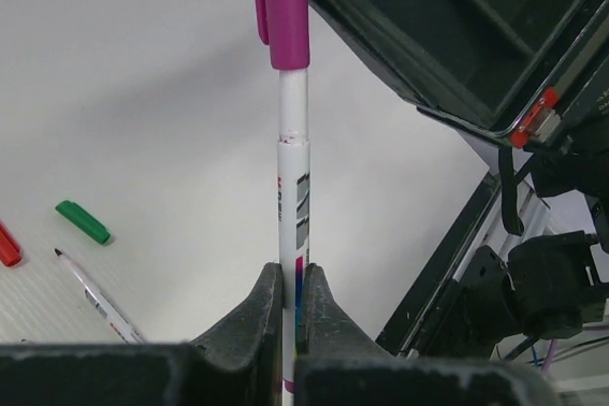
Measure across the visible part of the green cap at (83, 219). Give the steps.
Real size ≈ 4.3 cm
Endpoints: (61, 203), (108, 239)
Apparent size = √((108 - 61)² + (239 - 203)²) = 59 px
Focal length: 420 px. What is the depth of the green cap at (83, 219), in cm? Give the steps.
Depth = focal length · real size / apparent size = 420 · 4.3 / 59 = 30.6 cm
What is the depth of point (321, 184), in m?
0.456
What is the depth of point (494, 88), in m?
0.127
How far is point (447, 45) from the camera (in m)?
0.119
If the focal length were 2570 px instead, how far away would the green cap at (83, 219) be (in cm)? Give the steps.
Depth = focal length · real size / apparent size = 2570 · 4.3 / 59 = 187.3 cm
